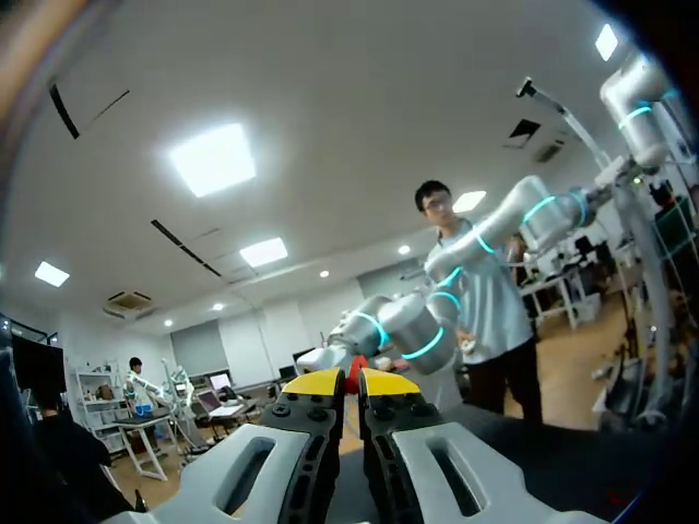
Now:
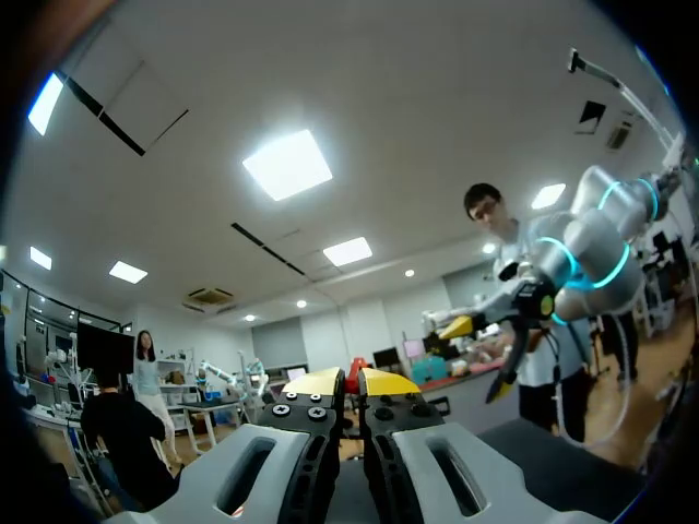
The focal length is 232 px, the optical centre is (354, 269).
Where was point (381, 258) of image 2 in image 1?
[296, 259]
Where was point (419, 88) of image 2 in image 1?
[357, 93]
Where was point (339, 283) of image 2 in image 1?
[255, 284]
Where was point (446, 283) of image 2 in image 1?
[361, 283]
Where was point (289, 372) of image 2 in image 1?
[213, 379]
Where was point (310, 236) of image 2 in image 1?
[228, 235]
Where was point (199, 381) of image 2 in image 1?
[128, 395]
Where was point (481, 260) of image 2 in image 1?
[395, 261]
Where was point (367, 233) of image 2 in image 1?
[284, 233]
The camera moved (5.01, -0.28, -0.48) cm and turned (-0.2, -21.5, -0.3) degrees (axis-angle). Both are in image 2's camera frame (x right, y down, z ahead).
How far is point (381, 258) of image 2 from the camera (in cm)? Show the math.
Match in image 1: (296, 259)
Lens distortion: small
Without the rotation = (296, 259) rotated by (0.2, 21.5, 0.3) degrees = (384, 258)
Disparity in x = 384 - 381 = 3 px, too small to triangulate
Depth by eye ~ 392.1 cm
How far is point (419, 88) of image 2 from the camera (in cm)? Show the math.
Match in image 1: (357, 93)
Lens distortion: too large to triangulate
Depth by eye ~ 128.5 cm
